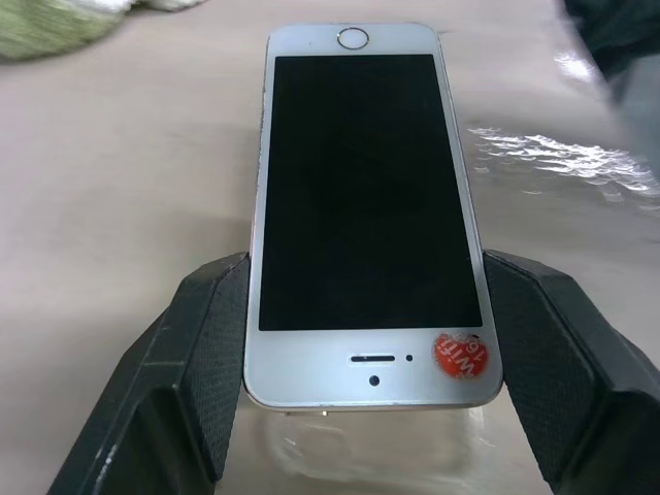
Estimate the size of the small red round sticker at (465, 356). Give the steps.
Real size ≈ 1.2 cm
Endpoints: (434, 355), (487, 357)
Apparent size = √((487 - 434)² + (357 - 355)²) = 53 px
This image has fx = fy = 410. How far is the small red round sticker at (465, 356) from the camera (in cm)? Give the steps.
Distance from the camera = focal length · real size / apparent size = 410 · 1.2 / 53 = 9.3 cm
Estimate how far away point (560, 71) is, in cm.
26.0
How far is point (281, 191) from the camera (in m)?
0.113
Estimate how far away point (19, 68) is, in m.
0.201
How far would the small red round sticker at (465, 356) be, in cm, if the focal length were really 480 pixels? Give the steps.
Distance from the camera = focal length · real size / apparent size = 480 · 1.2 / 53 = 10.9 cm
